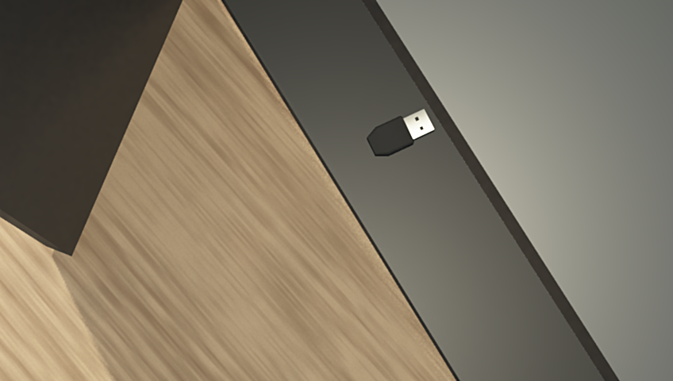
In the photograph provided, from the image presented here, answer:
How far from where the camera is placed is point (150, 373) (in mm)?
631

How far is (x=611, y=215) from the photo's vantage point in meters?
0.318

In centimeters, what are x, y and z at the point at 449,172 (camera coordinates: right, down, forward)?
(5.6, -0.9, 63.5)

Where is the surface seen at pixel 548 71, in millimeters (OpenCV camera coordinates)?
(54, -30, 324)

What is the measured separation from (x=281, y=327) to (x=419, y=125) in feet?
0.400

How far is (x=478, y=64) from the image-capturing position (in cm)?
32.4

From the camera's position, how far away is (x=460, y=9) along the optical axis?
32.7 cm

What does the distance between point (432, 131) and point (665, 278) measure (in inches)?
12.78

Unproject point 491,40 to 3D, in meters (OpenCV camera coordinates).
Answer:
(0.040, -0.038, 0.326)

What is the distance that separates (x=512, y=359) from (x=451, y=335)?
0.032 metres

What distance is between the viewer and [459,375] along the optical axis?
0.617 m

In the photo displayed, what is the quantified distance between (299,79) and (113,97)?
97 millimetres

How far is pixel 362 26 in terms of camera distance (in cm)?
64.8

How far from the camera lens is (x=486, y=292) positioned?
0.624 m

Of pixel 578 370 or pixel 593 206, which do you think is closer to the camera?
pixel 593 206

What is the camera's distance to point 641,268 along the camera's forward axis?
1.035 feet

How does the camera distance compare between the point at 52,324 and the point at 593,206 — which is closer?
the point at 593,206

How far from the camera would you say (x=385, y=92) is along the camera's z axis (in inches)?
25.28

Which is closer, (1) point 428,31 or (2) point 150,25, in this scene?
(1) point 428,31

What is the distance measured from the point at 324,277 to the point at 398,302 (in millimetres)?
39

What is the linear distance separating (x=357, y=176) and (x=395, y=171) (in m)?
0.019
